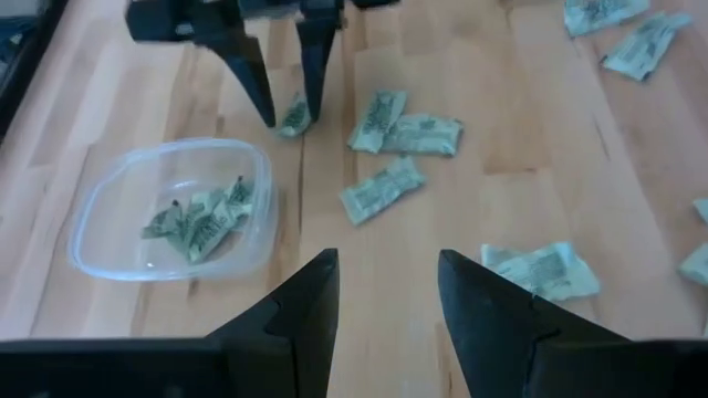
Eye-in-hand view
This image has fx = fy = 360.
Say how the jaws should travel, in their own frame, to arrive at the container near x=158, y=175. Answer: left: 7.3 inches; down: 1.1 inches; forward: 8.1 inches
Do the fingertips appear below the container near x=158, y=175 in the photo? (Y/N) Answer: Y
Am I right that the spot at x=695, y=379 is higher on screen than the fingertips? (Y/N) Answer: N
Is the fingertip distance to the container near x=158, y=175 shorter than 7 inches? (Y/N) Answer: N
